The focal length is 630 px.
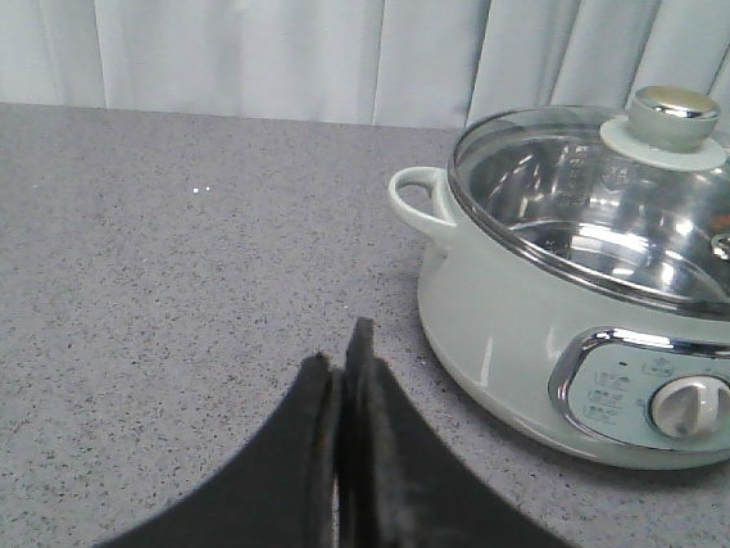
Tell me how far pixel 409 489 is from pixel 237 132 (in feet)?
2.258

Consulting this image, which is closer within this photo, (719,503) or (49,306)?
(719,503)

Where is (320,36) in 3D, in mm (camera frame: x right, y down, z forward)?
(-50, -266, 700)

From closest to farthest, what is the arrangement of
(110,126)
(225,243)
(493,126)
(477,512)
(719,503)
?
(477,512)
(719,503)
(493,126)
(225,243)
(110,126)

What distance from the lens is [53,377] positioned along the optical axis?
0.409 m

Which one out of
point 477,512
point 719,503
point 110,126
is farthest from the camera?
point 110,126

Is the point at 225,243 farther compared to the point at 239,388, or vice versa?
the point at 225,243

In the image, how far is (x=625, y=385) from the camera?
319mm

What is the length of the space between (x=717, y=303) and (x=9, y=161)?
627 mm

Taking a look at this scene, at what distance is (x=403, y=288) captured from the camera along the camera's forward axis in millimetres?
514

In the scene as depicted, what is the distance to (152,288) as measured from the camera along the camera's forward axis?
488mm

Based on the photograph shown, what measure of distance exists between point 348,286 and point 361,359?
38.6 cm

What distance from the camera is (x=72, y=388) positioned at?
1.325ft

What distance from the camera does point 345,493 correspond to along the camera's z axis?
10.6cm

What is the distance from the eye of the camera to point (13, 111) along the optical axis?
28.22 inches

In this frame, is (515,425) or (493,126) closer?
(515,425)

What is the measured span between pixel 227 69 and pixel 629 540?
23.98 inches

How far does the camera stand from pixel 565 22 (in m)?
0.707

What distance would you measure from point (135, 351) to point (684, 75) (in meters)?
0.682

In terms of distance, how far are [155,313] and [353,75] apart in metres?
0.396

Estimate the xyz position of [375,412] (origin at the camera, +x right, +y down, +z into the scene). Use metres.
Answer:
(0.002, 0.022, 0.100)

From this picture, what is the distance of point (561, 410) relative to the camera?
13.50 inches

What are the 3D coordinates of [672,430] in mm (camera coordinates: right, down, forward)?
(154, 78, 324)
